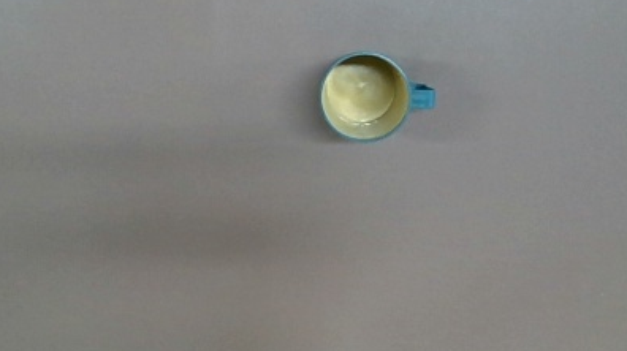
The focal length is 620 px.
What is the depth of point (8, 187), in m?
0.675
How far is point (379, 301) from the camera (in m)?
0.684
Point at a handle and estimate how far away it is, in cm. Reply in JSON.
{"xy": [423, 97], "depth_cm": 61.3}
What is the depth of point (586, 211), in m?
0.654
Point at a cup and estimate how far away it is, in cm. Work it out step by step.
Position in the image: (366, 97)
Edge pixels: (326, 120), (404, 71)
Size in pixels = sqrt((404 - 326)**2 + (120 - 71)**2) = 92 px
Real size ~ 9.2 cm
Depth = focal length * real size / size in pixels = 620 * 9.2 / 92 = 62.0 cm
